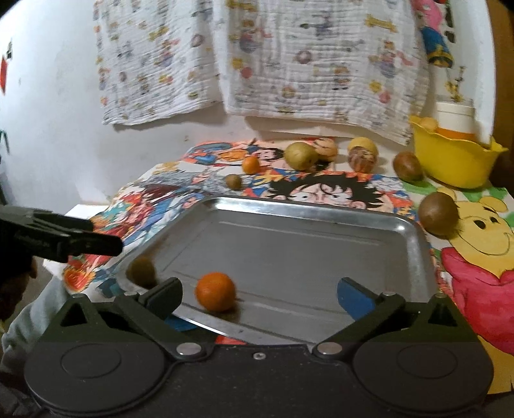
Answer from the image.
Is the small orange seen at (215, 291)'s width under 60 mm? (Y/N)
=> Y
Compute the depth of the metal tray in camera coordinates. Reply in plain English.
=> The metal tray sits 253 mm from the camera.
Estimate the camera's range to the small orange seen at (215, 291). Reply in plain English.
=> From where the picture was taken, the small orange seen at (215, 291) is about 182 mm away.
